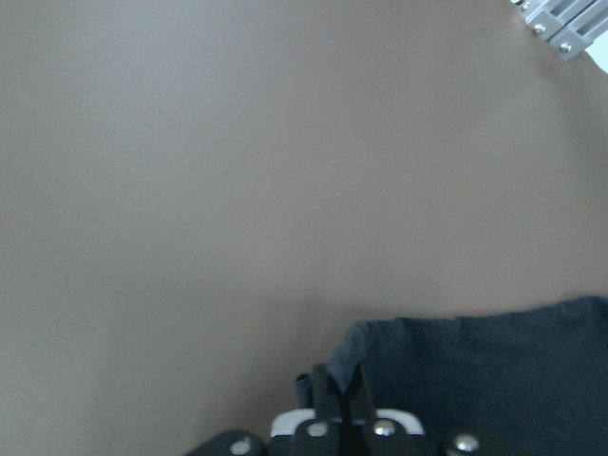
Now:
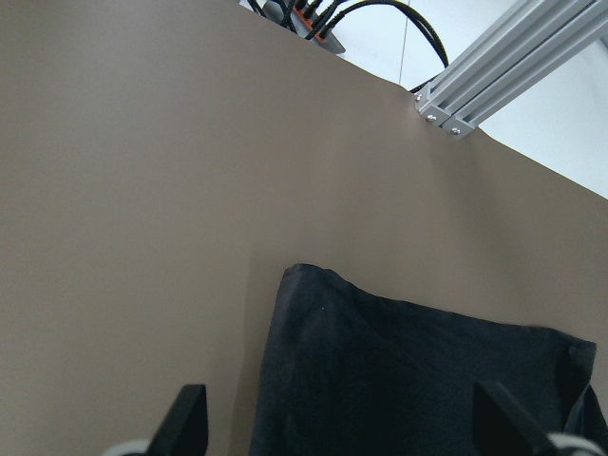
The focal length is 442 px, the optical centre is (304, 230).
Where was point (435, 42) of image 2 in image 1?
out of view
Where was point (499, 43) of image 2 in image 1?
out of view
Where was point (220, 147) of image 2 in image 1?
out of view
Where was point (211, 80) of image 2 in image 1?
out of view
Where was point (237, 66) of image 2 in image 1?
out of view
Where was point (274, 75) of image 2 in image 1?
out of view
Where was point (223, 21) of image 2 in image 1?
out of view
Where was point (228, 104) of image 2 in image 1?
out of view
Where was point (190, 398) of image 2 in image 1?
on the gripper
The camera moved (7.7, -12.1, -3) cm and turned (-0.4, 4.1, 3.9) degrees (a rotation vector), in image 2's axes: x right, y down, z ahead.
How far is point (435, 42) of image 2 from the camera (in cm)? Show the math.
Match in image 1: out of view, so can't triangulate
Depth ≈ 52.1 cm
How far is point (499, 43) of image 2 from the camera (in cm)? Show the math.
Match in image 1: out of view, so can't triangulate
Depth ≈ 40.2 cm
